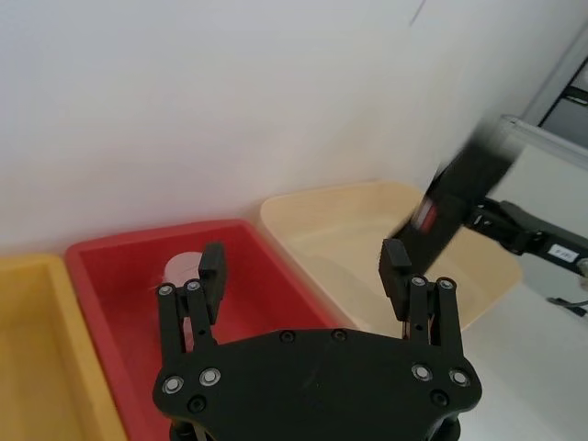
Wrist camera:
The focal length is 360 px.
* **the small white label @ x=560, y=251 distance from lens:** 31.2 cm.
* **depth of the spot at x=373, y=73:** 47.3 cm.
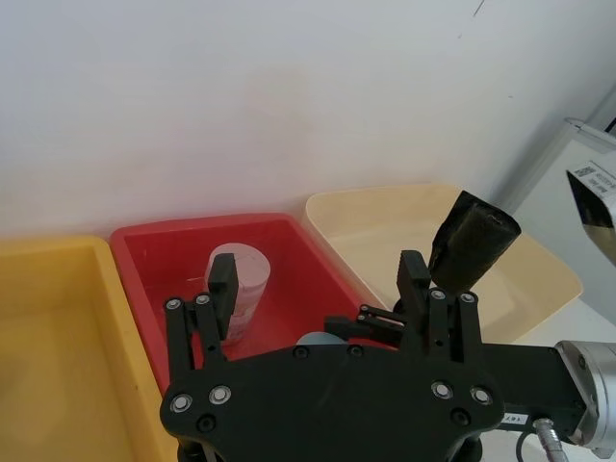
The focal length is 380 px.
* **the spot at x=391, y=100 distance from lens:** 45.9 cm.
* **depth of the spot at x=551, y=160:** 90.6 cm.
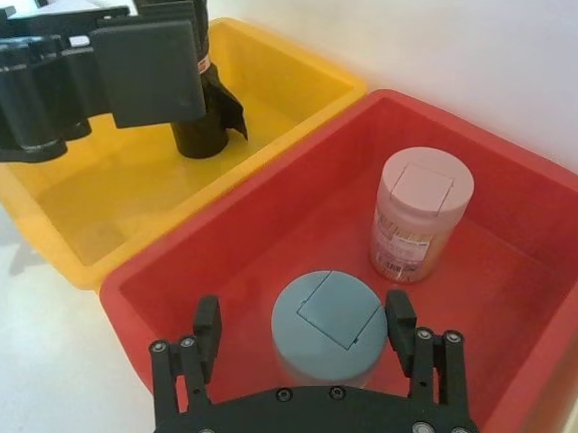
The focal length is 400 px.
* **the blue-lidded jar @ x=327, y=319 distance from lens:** 15.9 cm.
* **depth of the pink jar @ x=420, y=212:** 20.7 cm.
